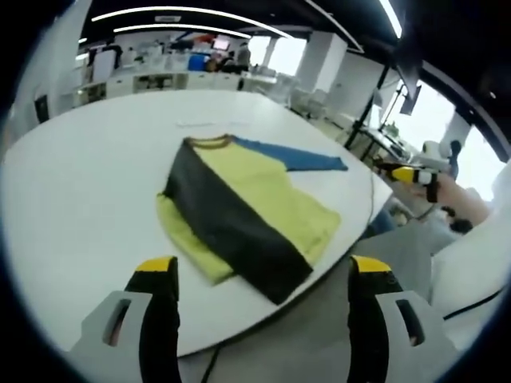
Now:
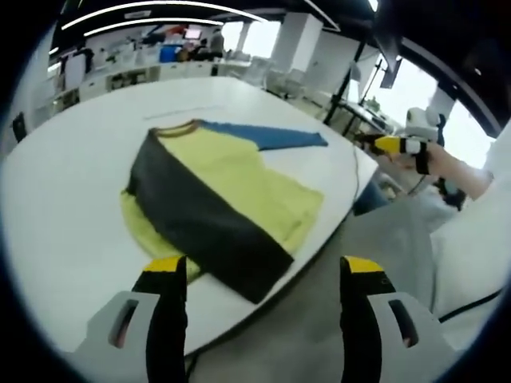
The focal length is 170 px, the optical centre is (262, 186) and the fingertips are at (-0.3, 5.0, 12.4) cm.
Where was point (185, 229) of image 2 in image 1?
[219, 234]
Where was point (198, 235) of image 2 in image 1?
[232, 241]
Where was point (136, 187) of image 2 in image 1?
[174, 191]
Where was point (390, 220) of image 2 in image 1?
[398, 242]
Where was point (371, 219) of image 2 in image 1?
[381, 242]
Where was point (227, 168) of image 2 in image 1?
[258, 184]
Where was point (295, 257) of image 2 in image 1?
[314, 268]
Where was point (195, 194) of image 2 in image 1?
[230, 205]
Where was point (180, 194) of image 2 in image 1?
[216, 203]
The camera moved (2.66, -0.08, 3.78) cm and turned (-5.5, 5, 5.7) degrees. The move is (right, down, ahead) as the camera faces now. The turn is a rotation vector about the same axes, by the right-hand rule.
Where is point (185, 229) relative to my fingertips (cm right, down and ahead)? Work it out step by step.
Match in image 1: (219, 234)
Lens distortion: too large to triangulate
Depth by eye ≈ 20.8 cm
Right of the camera ≈ -10.4 cm
Down from the camera ≈ 5.8 cm
Offset = (right, down, depth) - fingertips = (-10.4, 5.8, 20.8) - (-0.3, 5.0, 12.4) = (-10.1, 0.8, 8.4) cm
Would the fingertips close on that exact spot? no
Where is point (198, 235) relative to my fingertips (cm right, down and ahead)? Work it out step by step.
Match in image 1: (232, 241)
Lens distortion: too large to triangulate
Depth by eye ≈ 20.7 cm
Right of the camera ≈ -8.5 cm
Down from the camera ≈ 6.5 cm
Offset = (right, down, depth) - fingertips = (-8.5, 6.5, 20.7) - (-0.3, 5.0, 12.4) = (-8.2, 1.5, 8.3) cm
Would the fingertips close on that exact spot? no
